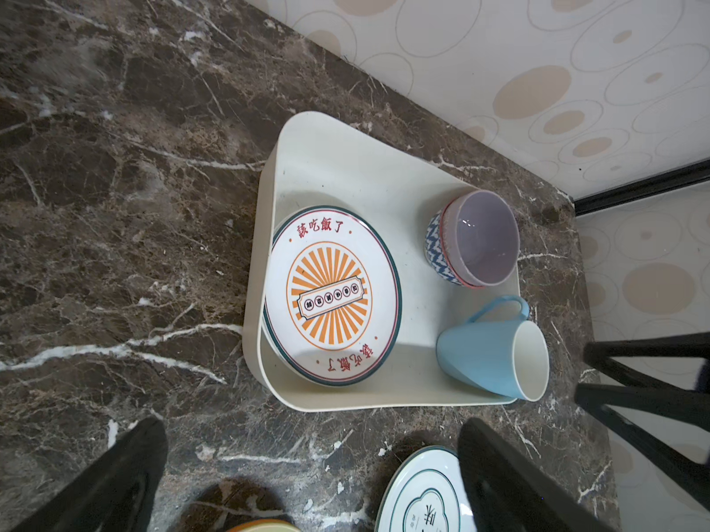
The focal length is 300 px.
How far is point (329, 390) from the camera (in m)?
0.309
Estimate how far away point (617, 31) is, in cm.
39.5
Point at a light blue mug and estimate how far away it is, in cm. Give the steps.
Location: (494, 355)
Endpoints: (456, 378), (543, 336)
Size in pixels = sqrt((543 - 456)**2 + (378 - 336)**2) = 97 px
Actual size ~ 11.2 cm
Depth = focal length * actual size / size in pixels = 300 * 11.2 / 97 = 34.6 cm
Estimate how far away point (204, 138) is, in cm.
31.1
